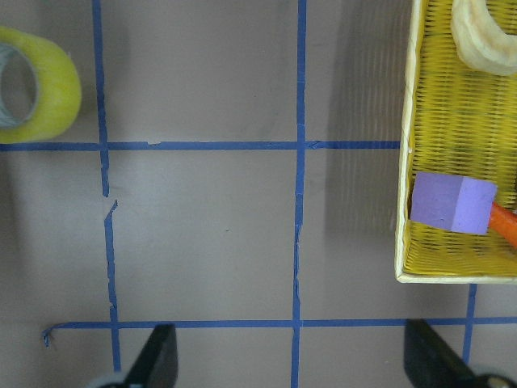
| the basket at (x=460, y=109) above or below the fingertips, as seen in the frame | Above |
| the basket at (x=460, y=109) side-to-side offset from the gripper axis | Right 22.8 centimeters |
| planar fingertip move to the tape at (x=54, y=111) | Left 22.0 centimeters and up 11.9 centimeters |
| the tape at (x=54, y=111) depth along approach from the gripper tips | 22.6 centimeters |
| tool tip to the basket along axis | 31.0 centimeters |
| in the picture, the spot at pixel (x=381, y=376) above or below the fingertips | Below |
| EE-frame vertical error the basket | Up 13.0 centimeters |
